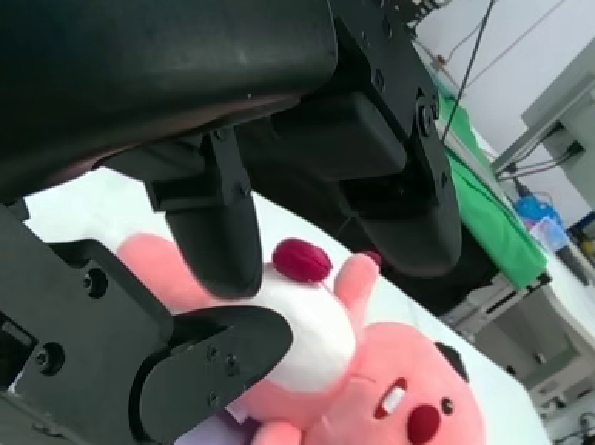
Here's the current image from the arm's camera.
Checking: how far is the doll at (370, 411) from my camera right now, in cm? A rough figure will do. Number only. 32
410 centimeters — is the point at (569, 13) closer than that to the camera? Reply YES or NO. YES
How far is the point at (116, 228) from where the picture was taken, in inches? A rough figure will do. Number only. 16
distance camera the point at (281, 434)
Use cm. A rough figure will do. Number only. 32
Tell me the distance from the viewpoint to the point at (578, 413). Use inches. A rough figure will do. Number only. 98
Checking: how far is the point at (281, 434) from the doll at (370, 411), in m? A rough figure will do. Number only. 0.05
